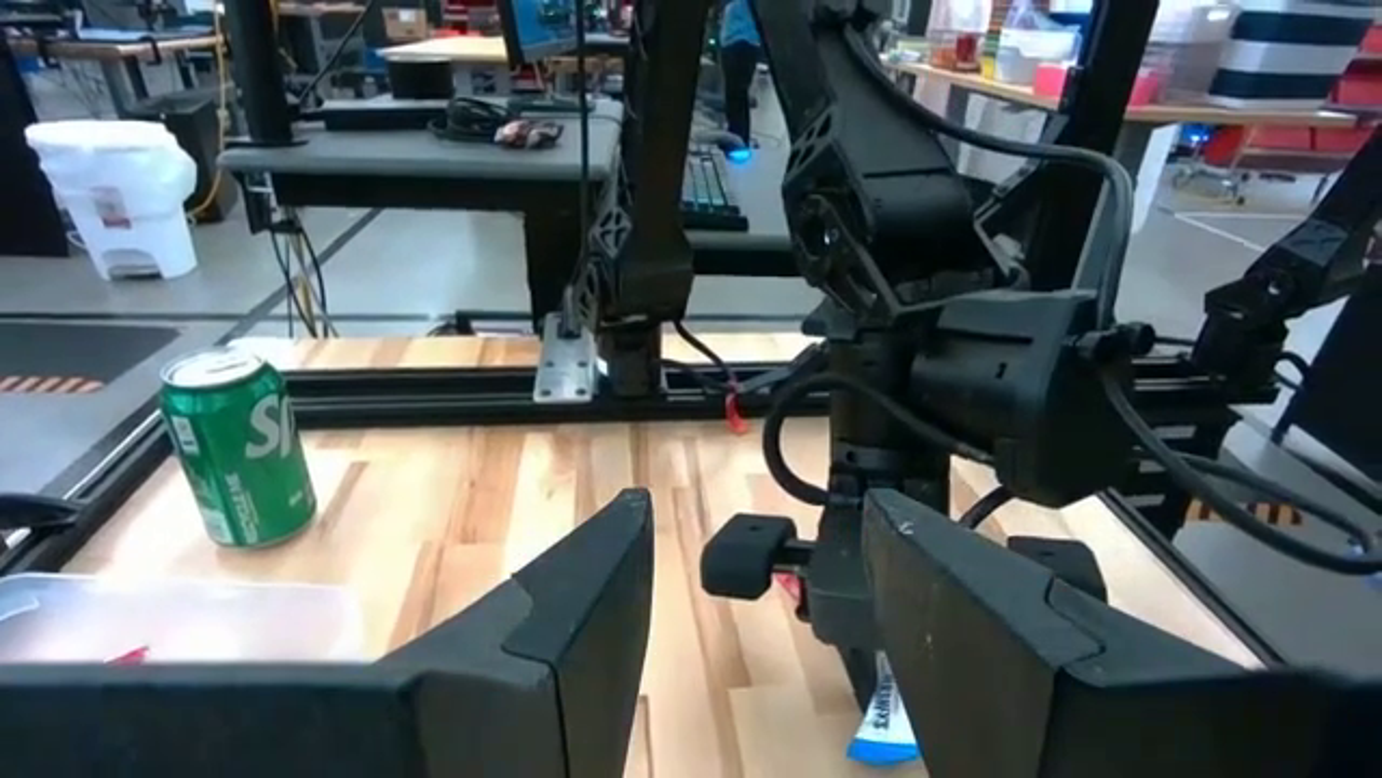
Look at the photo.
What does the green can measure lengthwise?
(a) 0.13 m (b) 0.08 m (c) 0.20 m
a
